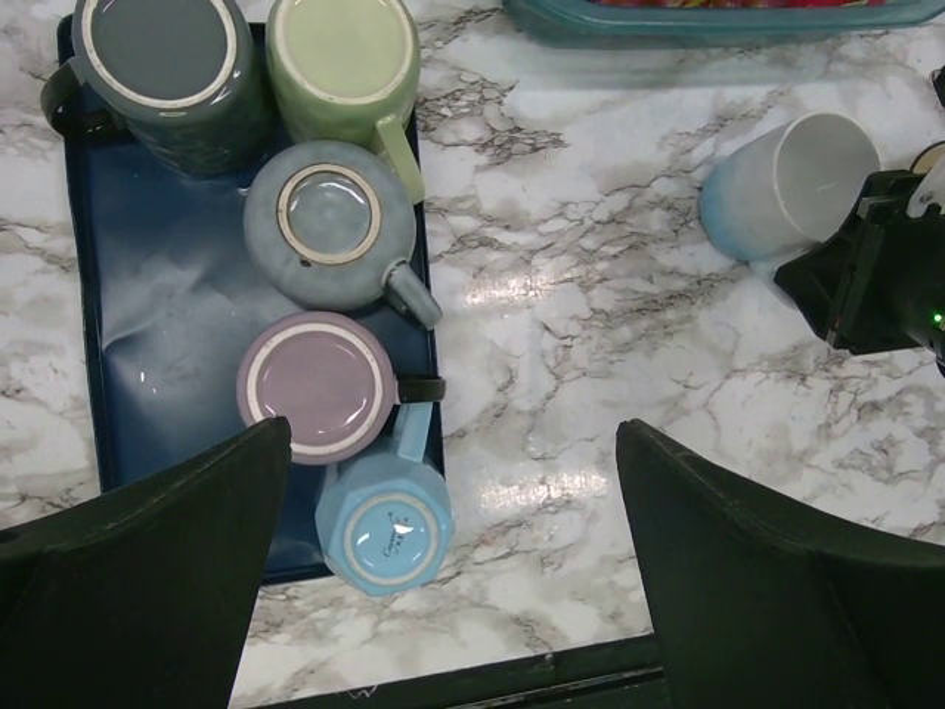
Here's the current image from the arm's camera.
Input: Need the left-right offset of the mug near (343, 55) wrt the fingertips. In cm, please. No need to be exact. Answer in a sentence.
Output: The lateral shift required before the jaws line up with the mug near (343, 55) is 6 cm to the left.
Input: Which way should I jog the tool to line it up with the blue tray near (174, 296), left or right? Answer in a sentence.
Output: To reach the blue tray near (174, 296), the hand has to go left.
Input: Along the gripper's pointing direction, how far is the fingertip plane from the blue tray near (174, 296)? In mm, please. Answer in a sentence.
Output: The approach depth from the fingertips to the blue tray near (174, 296) is about 187 mm.
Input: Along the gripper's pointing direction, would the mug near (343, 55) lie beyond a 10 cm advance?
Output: yes
